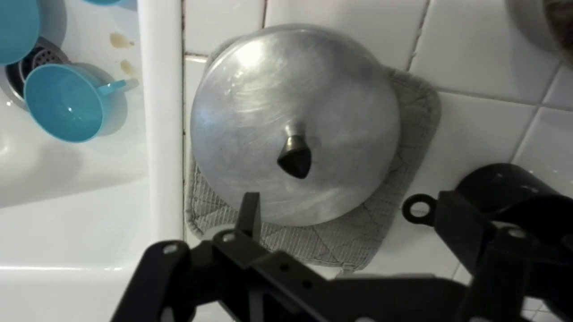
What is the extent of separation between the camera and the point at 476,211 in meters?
0.133

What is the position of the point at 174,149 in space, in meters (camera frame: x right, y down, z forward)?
(-0.095, -0.012, 0.272)

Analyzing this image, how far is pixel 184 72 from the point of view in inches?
9.69

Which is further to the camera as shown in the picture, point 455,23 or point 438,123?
point 438,123

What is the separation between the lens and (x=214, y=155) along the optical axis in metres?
0.236

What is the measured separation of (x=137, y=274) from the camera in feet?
0.314

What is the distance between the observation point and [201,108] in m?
0.223

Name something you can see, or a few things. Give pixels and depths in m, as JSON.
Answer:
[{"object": "quilted grey fabric mat", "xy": [340, 239], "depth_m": 0.297}]

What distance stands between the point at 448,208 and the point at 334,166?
0.099 meters

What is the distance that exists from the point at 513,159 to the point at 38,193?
55.7cm

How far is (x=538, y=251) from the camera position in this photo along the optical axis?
11.1 centimetres

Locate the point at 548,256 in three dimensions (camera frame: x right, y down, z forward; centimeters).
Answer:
(8.8, 3.1, 11.1)

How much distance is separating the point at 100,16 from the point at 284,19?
0.973ft

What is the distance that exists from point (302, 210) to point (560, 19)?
223mm

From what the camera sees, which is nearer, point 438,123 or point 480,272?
point 480,272

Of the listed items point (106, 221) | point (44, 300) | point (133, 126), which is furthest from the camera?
point (133, 126)

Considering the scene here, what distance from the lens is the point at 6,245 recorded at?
37.2 cm

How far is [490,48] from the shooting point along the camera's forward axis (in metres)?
0.236
